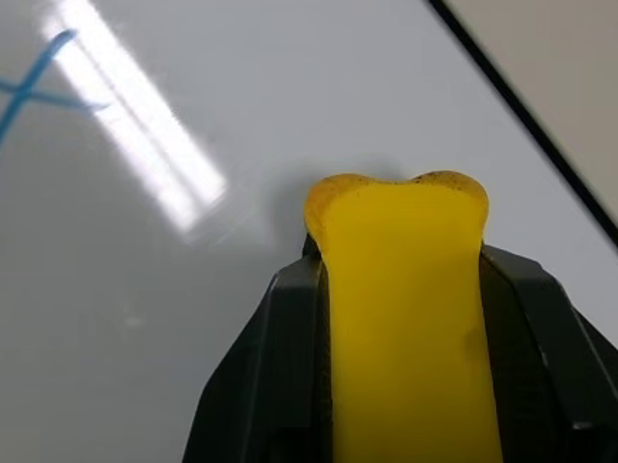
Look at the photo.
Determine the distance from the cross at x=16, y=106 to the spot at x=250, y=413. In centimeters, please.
9.1
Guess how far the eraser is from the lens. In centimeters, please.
8.5
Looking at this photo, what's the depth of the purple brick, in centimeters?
no purple brick in view
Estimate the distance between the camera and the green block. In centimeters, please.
not in view
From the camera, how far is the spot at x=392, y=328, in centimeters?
8.6
